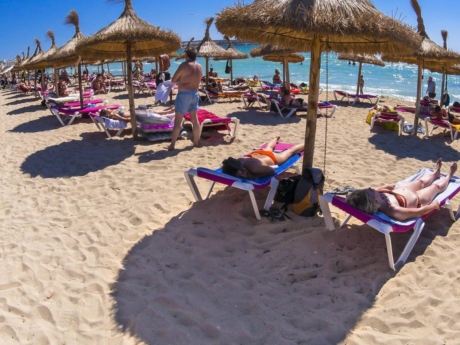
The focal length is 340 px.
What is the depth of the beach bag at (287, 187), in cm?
353.1
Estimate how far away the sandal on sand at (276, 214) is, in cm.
331.8
